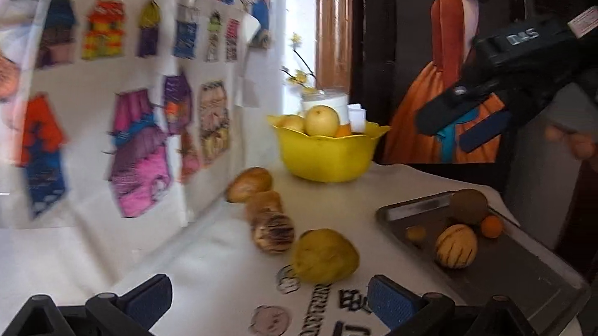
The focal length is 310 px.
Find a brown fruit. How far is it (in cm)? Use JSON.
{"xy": [254, 180], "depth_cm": 43.5}
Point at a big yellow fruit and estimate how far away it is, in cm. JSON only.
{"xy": [320, 122], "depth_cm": 43.5}
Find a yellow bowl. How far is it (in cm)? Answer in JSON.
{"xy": [325, 159], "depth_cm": 47.8}
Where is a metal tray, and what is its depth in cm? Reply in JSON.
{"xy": [514, 266], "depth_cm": 29.3}
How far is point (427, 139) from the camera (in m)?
0.895
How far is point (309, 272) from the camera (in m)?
0.277
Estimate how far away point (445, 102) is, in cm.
15.1
